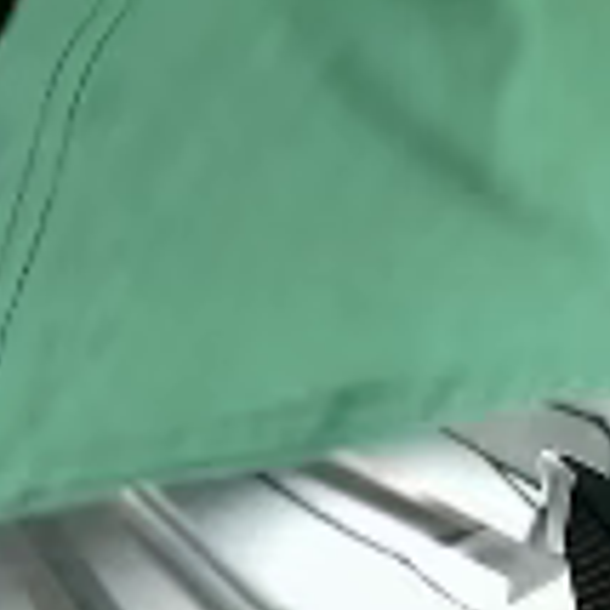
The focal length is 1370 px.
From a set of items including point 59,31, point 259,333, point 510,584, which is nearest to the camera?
point 59,31

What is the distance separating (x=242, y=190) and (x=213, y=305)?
26 mm

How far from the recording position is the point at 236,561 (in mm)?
338

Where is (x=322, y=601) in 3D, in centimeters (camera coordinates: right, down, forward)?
(0.5, 8.4, 38.6)

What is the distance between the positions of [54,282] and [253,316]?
58mm

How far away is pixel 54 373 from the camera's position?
0.25 metres

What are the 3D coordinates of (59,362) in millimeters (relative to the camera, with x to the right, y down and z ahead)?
(-45, 11, 251)

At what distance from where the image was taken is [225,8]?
0.759 feet

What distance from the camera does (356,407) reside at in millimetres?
338

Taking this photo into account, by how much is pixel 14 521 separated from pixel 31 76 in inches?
3.82

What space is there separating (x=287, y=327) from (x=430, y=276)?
4.8 cm

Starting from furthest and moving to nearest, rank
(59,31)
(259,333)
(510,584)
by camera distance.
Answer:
(510,584) → (259,333) → (59,31)

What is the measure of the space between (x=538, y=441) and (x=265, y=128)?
209 millimetres

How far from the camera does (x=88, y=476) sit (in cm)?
27.5

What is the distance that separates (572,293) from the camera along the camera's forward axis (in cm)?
39.2

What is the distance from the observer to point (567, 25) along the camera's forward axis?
31.0cm

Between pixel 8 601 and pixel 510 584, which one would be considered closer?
pixel 8 601

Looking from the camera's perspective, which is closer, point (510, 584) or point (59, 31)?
point (59, 31)

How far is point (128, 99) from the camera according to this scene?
0.23 m

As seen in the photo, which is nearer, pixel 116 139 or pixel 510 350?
pixel 116 139

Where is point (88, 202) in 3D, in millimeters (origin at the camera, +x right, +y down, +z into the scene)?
(-37, -18, 234)

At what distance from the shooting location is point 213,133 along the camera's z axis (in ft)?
0.81

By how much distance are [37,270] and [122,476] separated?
0.213 feet
